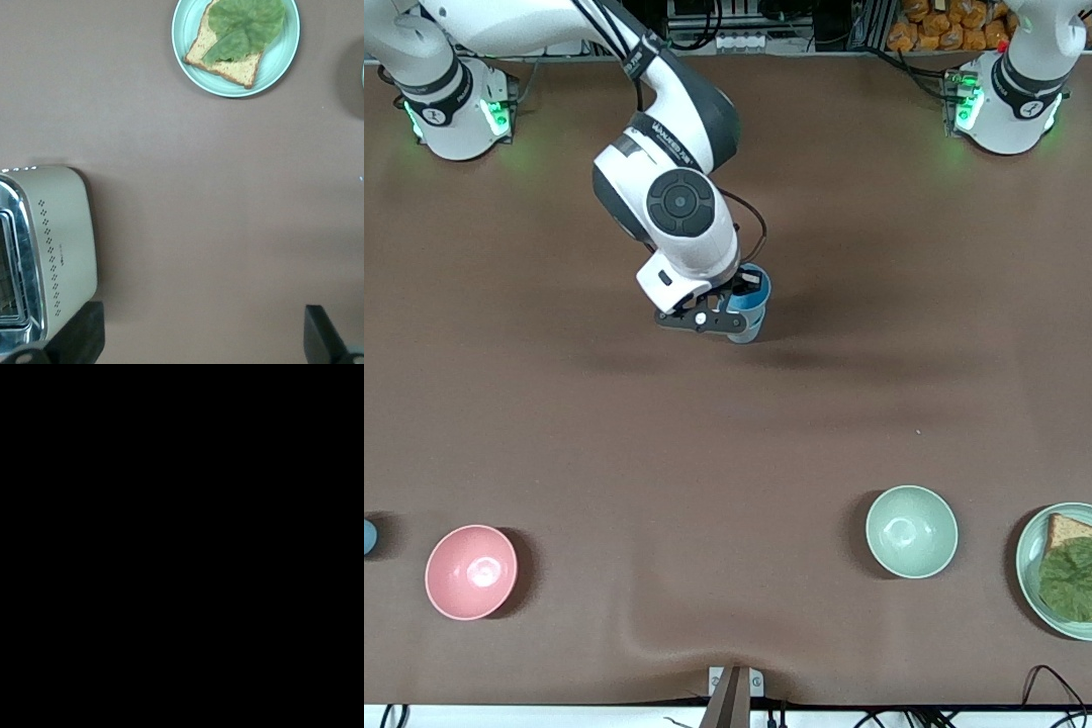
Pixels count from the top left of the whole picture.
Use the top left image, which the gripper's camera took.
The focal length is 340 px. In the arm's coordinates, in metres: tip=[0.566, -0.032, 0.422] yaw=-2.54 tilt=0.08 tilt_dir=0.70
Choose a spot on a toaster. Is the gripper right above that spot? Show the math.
Toaster: pixel (21, 252)
Spot straight below the gripper: (240, 206)
Gap right in the image ≈ -0.277 m
Gap up in the image ≈ -0.034 m
Image right, in the arm's axes = (cos(yaw), sin(yaw)) = (cos(-2.54), sin(-2.54)) = (-0.824, -0.566)
Image up, in the arm's axes = (-sin(yaw), cos(yaw)) = (0.566, -0.824)
Move = gap right · image right + gap up · image up = -0.277 · (-0.824, -0.566) + (-0.034) · (0.566, -0.824) = (0.209, 0.185) m
New position = tip + move = (0.566, -0.032) + (0.209, 0.185) = (0.775, 0.153) m
Length of the move = √(0.209² + 0.185²) = 0.279 m
Lined up (within 0.02 m)? 0.279 ≥ 0.02, so no
